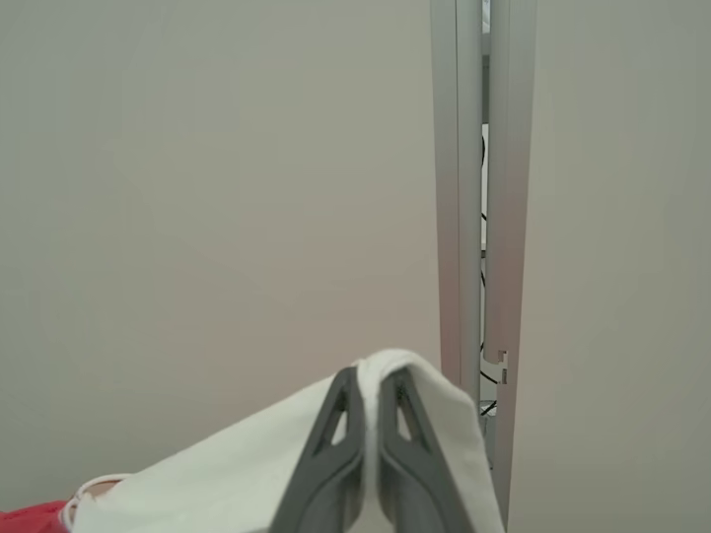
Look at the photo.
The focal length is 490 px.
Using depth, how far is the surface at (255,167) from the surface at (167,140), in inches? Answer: 3.9
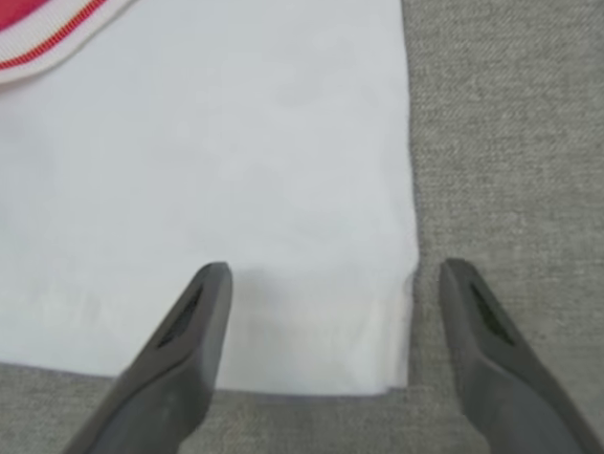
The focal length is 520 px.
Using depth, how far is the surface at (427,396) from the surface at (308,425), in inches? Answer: 0.9
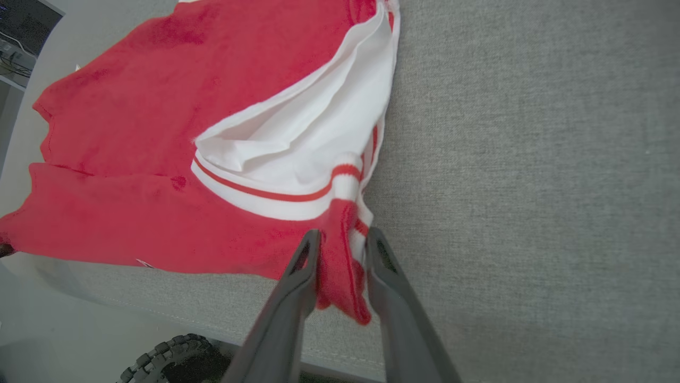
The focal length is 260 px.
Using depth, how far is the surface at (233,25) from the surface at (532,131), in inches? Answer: 7.8
